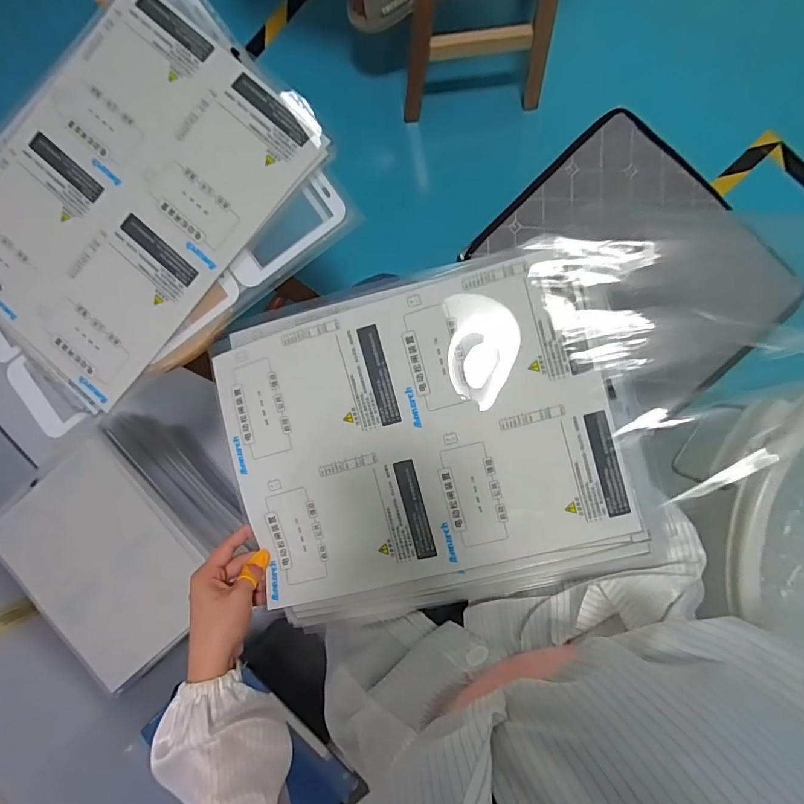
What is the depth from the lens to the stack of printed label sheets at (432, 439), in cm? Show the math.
Edges: (239, 494), (609, 397)
True size across the view ≈ 38.0 cm
Size in pixels = √((609 − 239)² + (494 − 397)²) = 383 px
Focal length ≈ 450 px
Depth = focal length × true size ÷ size in pixels = 450 × 38.0 ÷ 383 = 44.6 cm
